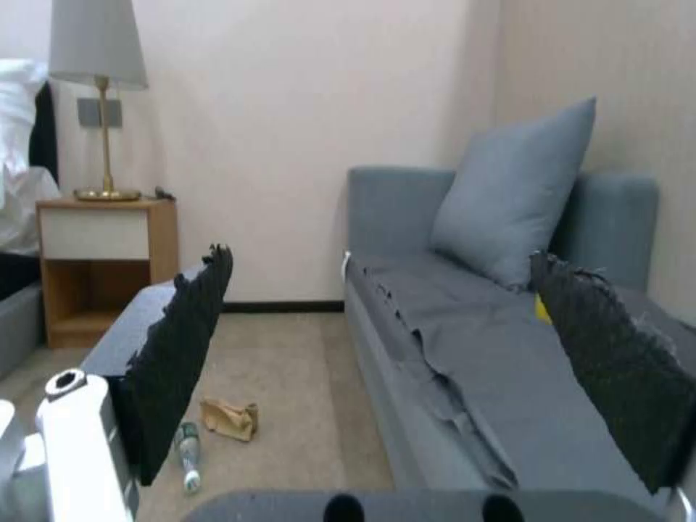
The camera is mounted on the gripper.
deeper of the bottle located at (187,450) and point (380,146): point (380,146)
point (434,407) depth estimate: 0.54m
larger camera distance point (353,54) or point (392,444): point (353,54)
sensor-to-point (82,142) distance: 1.58m
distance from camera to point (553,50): 1.41m
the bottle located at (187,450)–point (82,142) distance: 1.32m
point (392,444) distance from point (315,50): 1.40m
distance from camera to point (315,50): 1.67m
